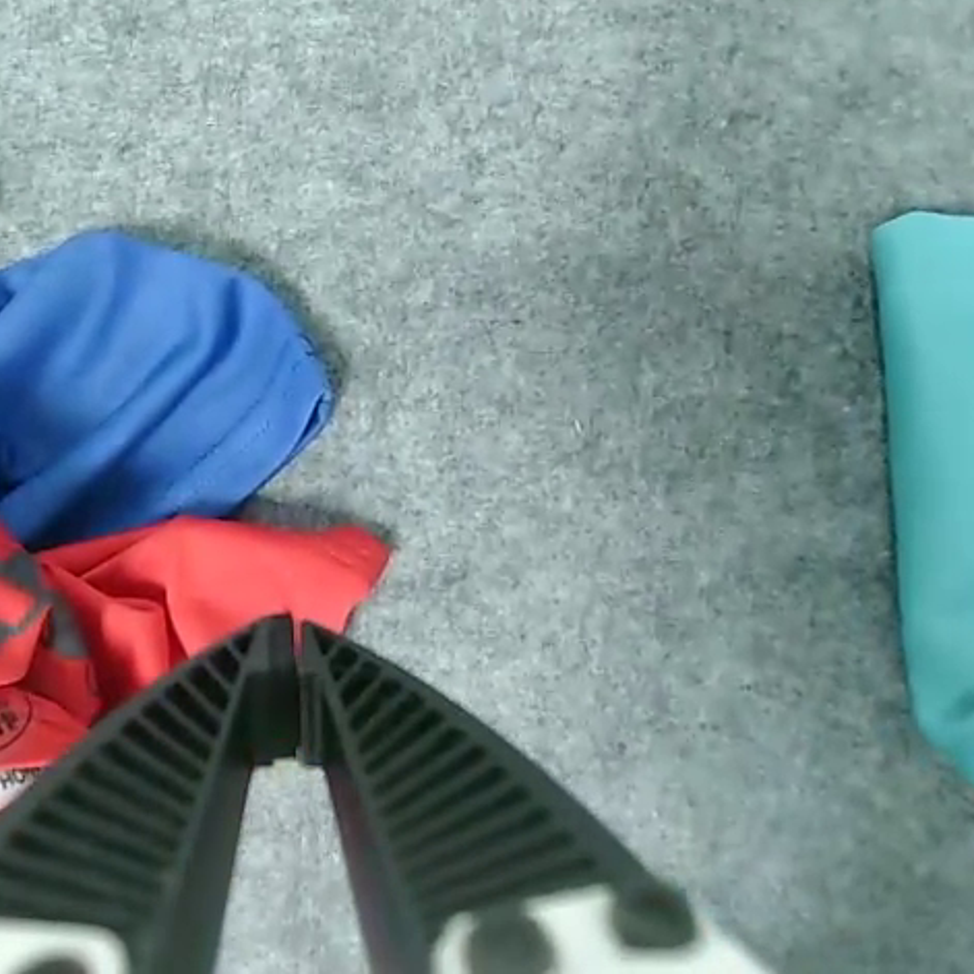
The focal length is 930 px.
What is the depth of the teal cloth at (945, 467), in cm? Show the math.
Physical span ≈ 14.2 cm
Opposite edges: (945, 216), (945, 751)
Span in the image = 751 - 216 = 535 px
Distance = focal length × physical span / span in the image = 930 × 14.2 / 535 = 24.7 cm
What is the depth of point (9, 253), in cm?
28.1
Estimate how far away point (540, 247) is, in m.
0.262
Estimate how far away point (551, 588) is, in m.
0.262
